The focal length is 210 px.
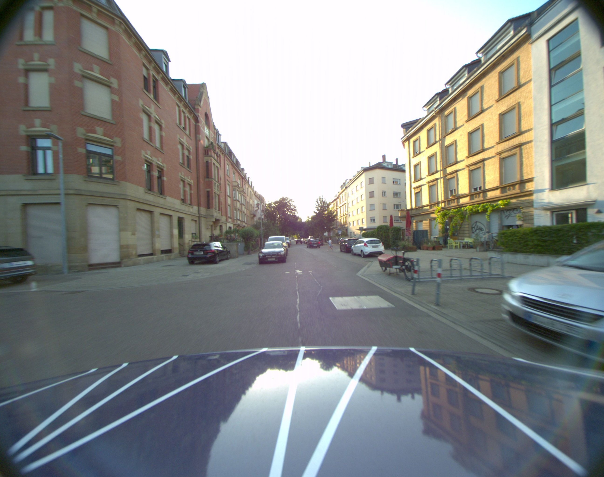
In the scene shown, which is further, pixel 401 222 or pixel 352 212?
pixel 352 212

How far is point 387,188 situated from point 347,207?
56.6 ft

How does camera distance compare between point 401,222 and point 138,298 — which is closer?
point 138,298

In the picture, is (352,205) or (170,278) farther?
(352,205)

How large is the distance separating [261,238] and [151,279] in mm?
19094

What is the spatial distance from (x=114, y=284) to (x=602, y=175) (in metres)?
24.8

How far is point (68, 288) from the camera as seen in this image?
8563mm

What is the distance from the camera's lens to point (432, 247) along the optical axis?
18407 millimetres

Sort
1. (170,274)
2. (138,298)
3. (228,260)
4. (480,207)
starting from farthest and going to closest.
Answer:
(480,207) > (228,260) > (170,274) > (138,298)

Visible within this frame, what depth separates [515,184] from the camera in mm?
15760

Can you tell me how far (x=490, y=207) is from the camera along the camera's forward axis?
1758 centimetres

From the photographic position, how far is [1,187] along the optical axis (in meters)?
11.1

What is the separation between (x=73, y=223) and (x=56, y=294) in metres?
5.80

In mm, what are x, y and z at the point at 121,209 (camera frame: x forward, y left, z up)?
(12960, 11110, 1934)

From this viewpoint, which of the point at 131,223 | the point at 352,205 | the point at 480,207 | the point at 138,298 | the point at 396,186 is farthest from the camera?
the point at 352,205

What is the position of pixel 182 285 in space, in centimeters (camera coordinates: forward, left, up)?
(877, 499, -184)

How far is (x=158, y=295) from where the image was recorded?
22.5 ft

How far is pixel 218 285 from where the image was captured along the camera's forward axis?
8074mm

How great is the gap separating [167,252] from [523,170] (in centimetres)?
2801

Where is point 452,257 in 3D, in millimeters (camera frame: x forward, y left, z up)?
(13613, -9592, -1045)

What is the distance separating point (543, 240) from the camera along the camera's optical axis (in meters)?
8.45

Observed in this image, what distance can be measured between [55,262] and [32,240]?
1.61m

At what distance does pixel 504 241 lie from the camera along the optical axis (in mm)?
10297
